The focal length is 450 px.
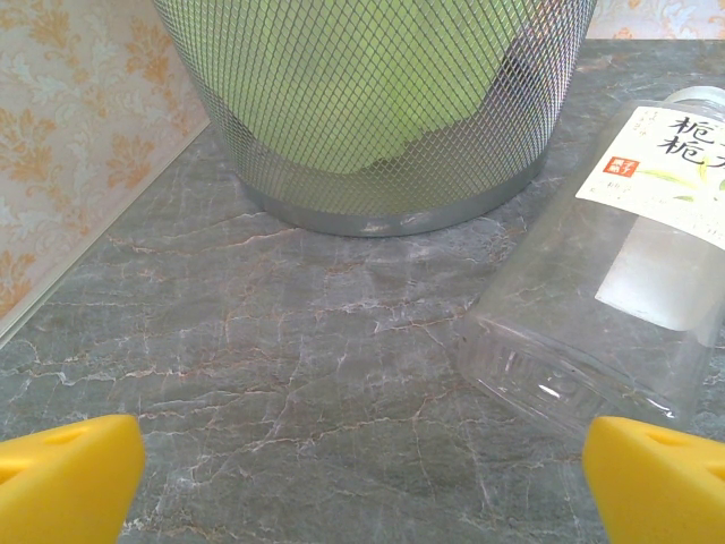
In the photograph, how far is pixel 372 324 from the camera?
0.670 ft

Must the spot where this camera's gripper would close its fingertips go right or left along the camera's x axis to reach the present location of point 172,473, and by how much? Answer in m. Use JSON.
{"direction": "left", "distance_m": 0.072}

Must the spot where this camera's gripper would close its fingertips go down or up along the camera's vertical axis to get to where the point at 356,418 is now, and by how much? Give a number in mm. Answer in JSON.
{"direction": "down", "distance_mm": 23}

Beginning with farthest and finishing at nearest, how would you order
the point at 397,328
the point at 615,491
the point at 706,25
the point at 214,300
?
the point at 706,25 → the point at 214,300 → the point at 397,328 → the point at 615,491

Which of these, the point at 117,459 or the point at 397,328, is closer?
the point at 117,459

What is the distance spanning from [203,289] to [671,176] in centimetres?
21.5

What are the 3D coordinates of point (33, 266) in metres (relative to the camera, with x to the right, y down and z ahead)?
(-0.229, -0.004, 0.313)

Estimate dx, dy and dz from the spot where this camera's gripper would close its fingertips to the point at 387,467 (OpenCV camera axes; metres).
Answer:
(0.010, 0.036, 0.068)

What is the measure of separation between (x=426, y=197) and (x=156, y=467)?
0.550ft

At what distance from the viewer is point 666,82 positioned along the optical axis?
0.307 m

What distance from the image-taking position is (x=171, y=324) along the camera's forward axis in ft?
0.716

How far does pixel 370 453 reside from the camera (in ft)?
0.545

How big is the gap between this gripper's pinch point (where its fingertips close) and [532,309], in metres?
0.077

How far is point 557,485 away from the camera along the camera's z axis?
0.151 meters

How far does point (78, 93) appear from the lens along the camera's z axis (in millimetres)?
320

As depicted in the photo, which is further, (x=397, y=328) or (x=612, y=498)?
(x=397, y=328)

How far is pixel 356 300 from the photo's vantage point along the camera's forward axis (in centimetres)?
21.4

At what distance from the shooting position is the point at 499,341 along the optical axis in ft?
0.466

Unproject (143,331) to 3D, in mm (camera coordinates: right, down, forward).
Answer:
(-105, 29, 218)

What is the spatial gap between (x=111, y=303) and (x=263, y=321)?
3.43 inches

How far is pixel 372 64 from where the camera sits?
163 mm

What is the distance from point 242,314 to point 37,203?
0.662 feet

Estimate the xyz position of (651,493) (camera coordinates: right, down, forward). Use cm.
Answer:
(4.9, 3.7, 7.4)

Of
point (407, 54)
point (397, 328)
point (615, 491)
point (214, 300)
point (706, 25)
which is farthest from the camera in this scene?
point (706, 25)

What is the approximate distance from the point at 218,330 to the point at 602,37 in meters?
0.380

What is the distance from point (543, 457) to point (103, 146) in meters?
0.366

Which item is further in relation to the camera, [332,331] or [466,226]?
[466,226]
